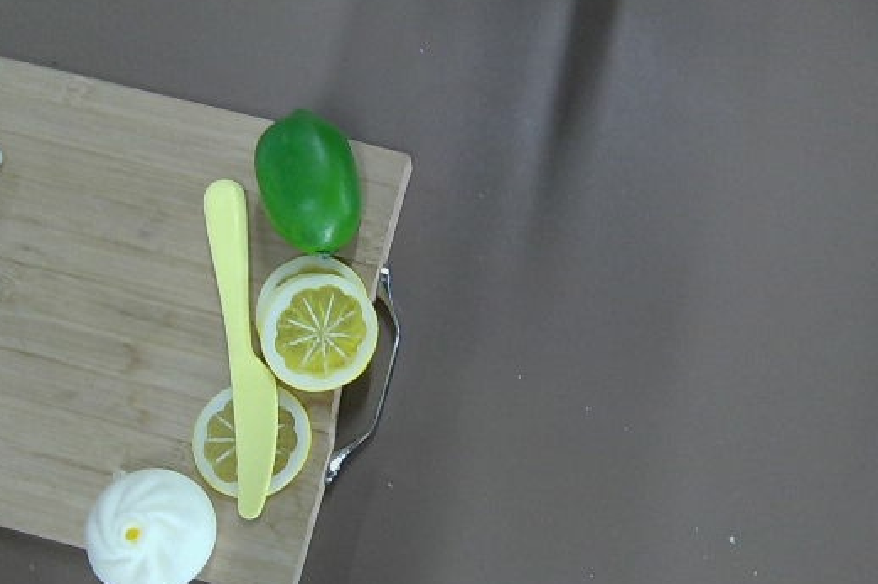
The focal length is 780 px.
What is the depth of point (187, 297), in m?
0.410
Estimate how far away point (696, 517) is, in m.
0.404
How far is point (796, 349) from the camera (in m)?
0.418
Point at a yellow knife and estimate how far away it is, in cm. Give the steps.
Location: (223, 199)
Edge pixels: (226, 181), (263, 507)
Apparent span = √((263 - 226)² + (507 - 181)²) = 328 px
Real span ≈ 17.1 cm
Distance = focal length × real span / apparent span = 780 × 17.1 / 328 = 40.7 cm
